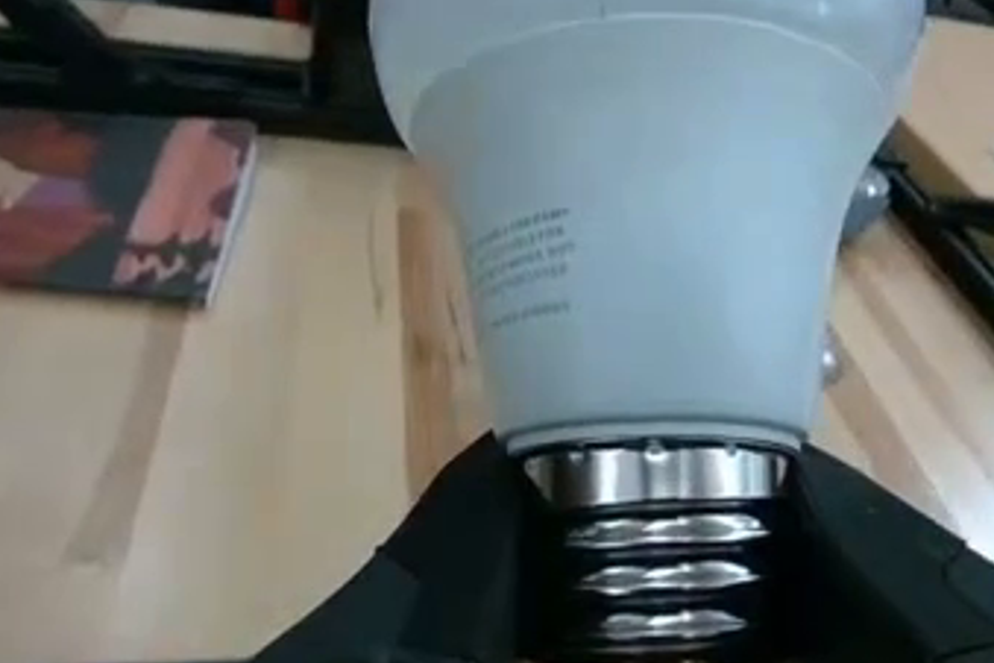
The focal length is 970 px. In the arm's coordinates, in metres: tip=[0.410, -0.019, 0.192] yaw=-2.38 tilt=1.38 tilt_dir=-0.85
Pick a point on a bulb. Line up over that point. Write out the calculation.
Bulb: pixel (646, 1)
Where the gripper would land: (674, 473)
Error right in the image ≈ -0.015 m
Error up in the image ≈ 0.006 m
Image right, in the arm's axes = (cos(yaw), sin(yaw)) = (cos(-2.38), sin(-2.38)) = (-0.724, -0.690)
Image up, in the arm's axes = (-sin(yaw), cos(yaw)) = (0.690, -0.724)
Move = error right * image right + error up * image up = -0.015 * (-0.724, -0.690) + 0.006 * (0.690, -0.724) = (0.015, 0.006) m
New position = tip + move = (0.410, -0.019) + (0.015, 0.006) = (0.425, -0.013) m
Length of the move = sqrt(0.015^2 + 0.006^2) = 0.016 m
Lined up before moving (within 0.02 m)? 0.016 < 0.02, so yes
